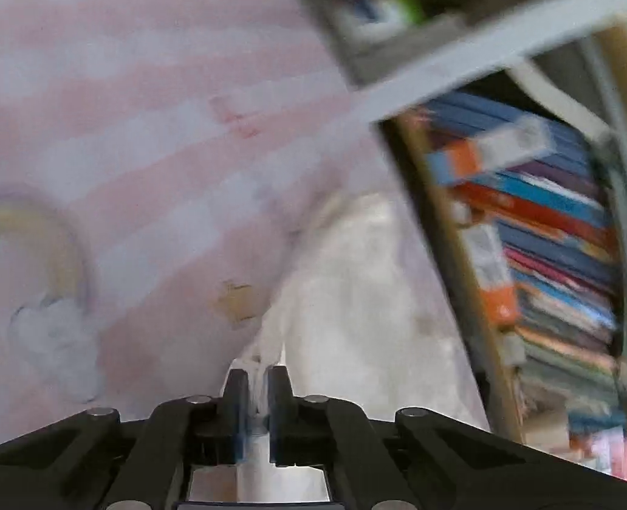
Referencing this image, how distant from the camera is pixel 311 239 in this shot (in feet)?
1.018

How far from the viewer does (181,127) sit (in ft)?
0.781

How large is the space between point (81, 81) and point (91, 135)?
31 mm

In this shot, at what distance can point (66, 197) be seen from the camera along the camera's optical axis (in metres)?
0.166

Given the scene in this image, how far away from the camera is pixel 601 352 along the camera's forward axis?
59.5 centimetres

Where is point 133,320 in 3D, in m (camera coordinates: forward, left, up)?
(0.179, 0.075, -0.027)

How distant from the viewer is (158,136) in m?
0.222

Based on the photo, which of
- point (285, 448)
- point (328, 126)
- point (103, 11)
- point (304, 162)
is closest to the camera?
point (285, 448)

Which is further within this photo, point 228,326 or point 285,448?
point 228,326

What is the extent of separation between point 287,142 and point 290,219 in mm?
67

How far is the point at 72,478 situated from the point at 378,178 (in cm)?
44.1

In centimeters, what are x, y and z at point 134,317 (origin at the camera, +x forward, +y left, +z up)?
(17.9, 7.4, -2.6)

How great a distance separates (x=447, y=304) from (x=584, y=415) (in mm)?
372

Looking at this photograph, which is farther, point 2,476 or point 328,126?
point 328,126

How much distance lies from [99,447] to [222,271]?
0.166 meters

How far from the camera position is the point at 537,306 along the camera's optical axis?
61.4cm

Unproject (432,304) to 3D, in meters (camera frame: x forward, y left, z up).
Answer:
(0.496, -0.134, -0.055)

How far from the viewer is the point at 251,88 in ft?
1.031

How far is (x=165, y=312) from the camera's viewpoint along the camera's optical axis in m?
0.194

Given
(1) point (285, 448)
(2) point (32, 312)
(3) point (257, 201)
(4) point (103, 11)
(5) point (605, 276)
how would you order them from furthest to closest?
(5) point (605, 276) → (3) point (257, 201) → (4) point (103, 11) → (2) point (32, 312) → (1) point (285, 448)

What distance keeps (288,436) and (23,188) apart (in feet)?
0.449

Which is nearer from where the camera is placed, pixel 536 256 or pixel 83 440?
pixel 83 440

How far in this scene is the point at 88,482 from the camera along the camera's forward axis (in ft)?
0.208
